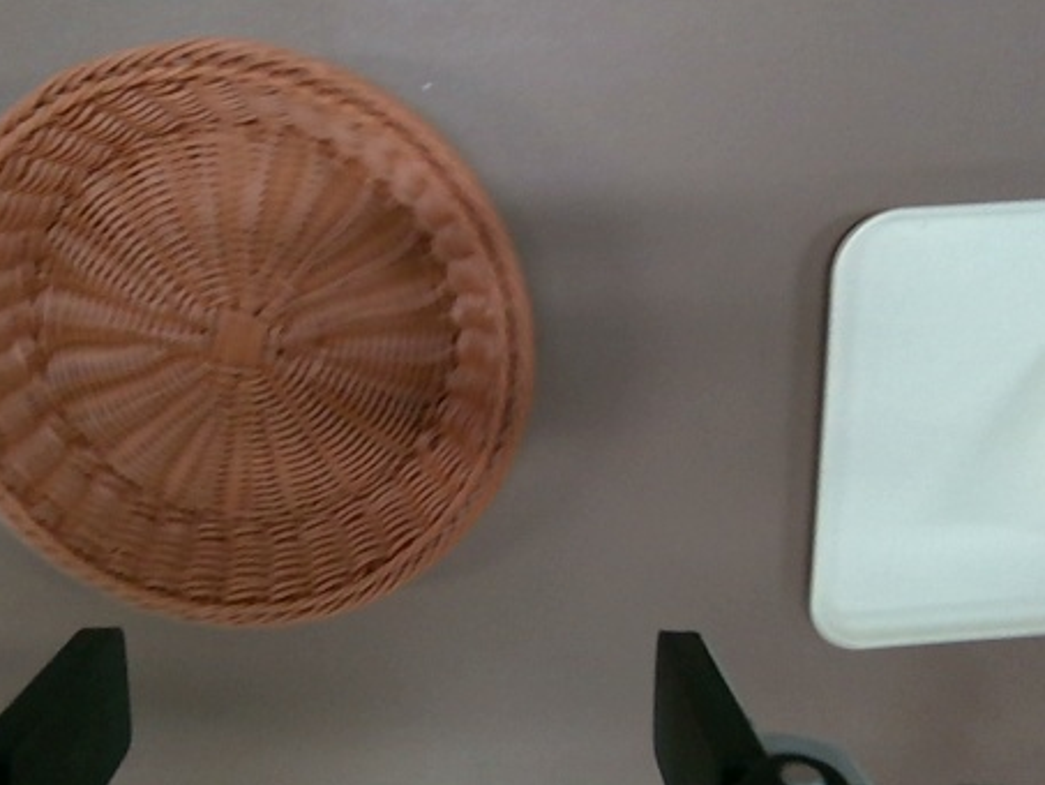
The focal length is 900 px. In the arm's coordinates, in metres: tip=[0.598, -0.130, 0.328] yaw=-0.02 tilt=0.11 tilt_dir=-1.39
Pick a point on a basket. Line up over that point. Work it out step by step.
Basket: at (224, 333)
Spot straight below the gripper: (425, 296)
Error right in the image ≈ -0.107 m
Error up in the image ≈ -0.020 m
Image right, in the arm's axes = (cos(yaw), sin(yaw)) = (cos(-0.02), sin(-0.02)) = (1.000, -0.020)
Image up, in the arm's axes = (-sin(yaw), cos(yaw)) = (0.020, 1.000)
Move = error right × image right + error up × image up = -0.107 × (1.000, -0.020) + (-0.020) × (0.020, 1.000) = (-0.107, -0.018) m
New position = tip + move = (0.598, -0.130) + (-0.107, -0.018) = (0.491, -0.148) m
Length of the move = √((-0.107)² + (-0.018)²) = 0.109 m
Lined up already (within 0.02 m)? 0.109 ≥ 0.02, so no
